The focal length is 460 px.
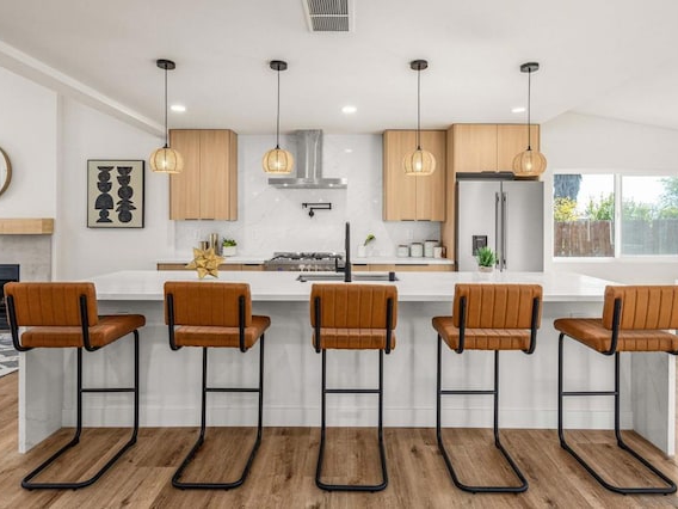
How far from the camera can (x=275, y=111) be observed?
15.4 ft

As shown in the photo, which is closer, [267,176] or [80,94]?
[80,94]

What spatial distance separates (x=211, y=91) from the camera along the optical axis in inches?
161

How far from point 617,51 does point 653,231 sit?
135 inches

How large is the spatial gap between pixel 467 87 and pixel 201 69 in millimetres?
2186

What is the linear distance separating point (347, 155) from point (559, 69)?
109 inches

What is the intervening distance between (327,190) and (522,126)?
2386 millimetres

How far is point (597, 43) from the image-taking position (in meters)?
3.01

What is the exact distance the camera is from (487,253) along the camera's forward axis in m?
3.04

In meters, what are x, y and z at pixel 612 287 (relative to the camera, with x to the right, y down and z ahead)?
(1.33, 0.16, 2.21)

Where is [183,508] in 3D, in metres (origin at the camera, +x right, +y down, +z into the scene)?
(-0.68, 1.11, 2.03)

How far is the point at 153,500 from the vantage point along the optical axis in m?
2.09

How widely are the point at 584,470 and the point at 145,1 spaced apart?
3.42 m

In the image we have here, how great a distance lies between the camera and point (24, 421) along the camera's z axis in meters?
2.58

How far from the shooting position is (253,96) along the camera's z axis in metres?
4.21

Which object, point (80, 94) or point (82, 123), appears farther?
point (82, 123)

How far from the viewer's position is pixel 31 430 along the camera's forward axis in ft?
8.56

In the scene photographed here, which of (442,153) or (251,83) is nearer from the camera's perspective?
(251,83)

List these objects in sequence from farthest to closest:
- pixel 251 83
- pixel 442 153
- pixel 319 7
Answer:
pixel 442 153 > pixel 251 83 > pixel 319 7

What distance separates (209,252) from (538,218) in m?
3.61

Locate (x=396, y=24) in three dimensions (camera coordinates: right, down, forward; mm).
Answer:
(352, -1394, 2787)

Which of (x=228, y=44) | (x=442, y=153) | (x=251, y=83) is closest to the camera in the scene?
(x=228, y=44)

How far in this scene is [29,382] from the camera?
2.60 metres
